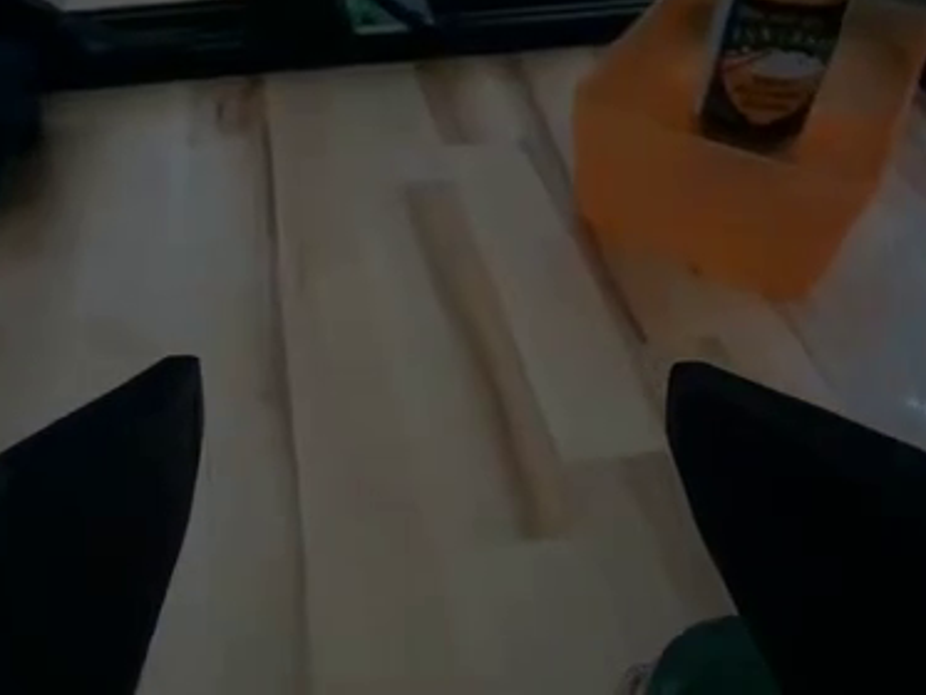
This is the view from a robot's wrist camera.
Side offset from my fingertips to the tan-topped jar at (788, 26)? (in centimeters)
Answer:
right 18.0
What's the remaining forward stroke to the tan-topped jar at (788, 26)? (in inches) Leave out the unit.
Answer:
11.3
